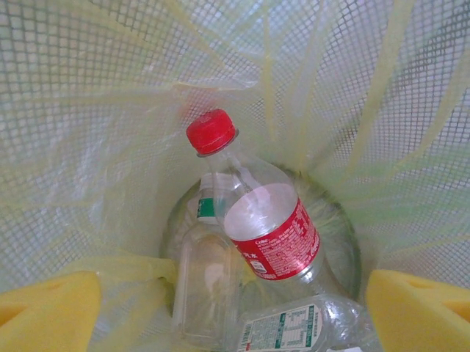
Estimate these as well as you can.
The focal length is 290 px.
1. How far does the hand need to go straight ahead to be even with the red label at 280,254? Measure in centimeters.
approx. 9 cm
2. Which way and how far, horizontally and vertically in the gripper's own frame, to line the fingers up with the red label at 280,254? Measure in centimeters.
3 cm to the right, then 7 cm down
